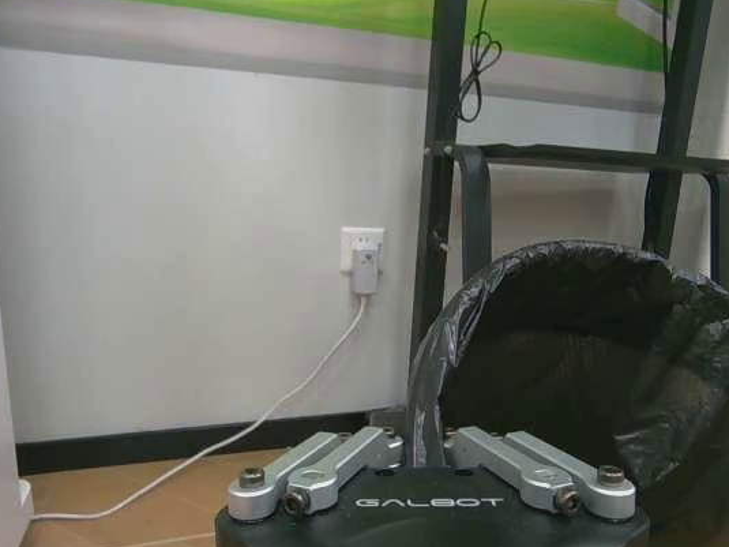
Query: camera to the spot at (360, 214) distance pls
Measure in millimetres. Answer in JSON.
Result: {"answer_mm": 1020}
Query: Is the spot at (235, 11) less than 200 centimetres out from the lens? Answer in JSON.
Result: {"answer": true}
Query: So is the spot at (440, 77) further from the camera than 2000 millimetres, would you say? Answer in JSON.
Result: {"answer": false}
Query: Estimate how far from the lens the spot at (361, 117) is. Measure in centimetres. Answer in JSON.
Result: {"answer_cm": 98.7}
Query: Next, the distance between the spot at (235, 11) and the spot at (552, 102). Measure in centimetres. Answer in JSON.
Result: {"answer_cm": 62.9}
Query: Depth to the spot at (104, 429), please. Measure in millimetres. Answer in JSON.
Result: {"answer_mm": 963}
